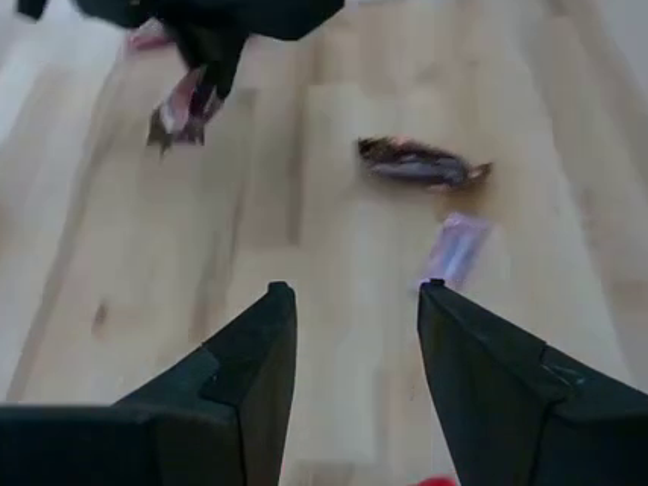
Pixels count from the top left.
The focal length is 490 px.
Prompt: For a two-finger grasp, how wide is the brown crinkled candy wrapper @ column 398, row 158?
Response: 2.6 centimeters

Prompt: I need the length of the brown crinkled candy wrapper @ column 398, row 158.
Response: 8.5 centimeters

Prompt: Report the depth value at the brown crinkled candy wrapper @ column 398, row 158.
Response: 32.4 centimeters

